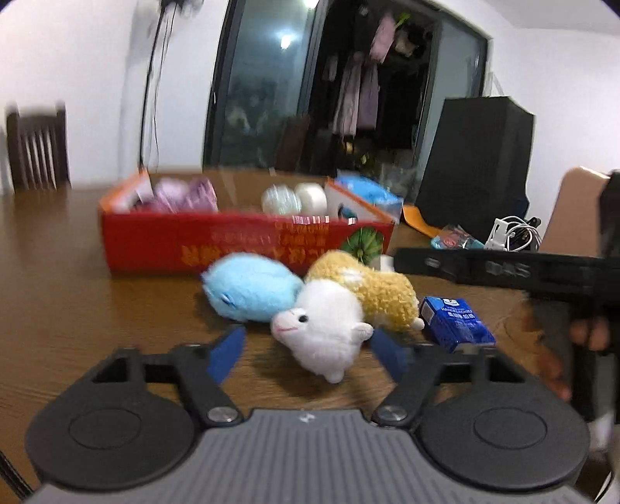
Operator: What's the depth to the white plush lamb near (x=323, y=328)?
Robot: 18.2 centimetres
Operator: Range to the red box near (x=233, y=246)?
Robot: 28.7 centimetres
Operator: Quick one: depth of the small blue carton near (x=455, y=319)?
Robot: 24.5 centimetres
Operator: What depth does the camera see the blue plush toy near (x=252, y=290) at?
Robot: 22.4 centimetres
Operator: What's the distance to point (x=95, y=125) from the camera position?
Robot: 109.6 centimetres
